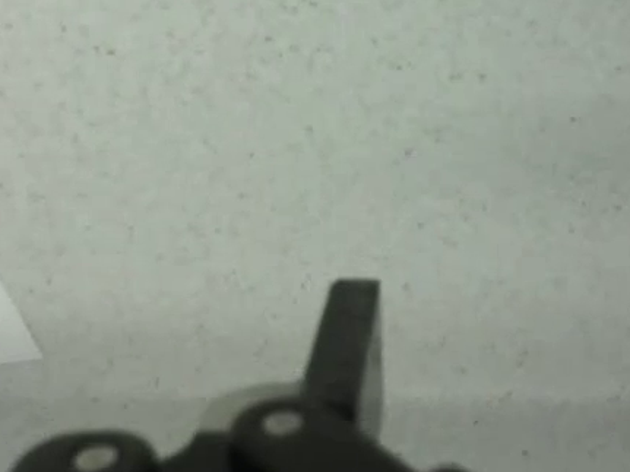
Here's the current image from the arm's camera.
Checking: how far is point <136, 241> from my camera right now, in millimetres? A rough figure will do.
417 mm
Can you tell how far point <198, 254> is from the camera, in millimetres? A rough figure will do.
417 mm
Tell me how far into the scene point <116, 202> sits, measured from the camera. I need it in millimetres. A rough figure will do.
403 mm
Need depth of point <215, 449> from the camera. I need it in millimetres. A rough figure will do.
121 mm
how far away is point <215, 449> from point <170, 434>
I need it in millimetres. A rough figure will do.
365 mm
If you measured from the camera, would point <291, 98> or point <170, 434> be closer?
point <291, 98>
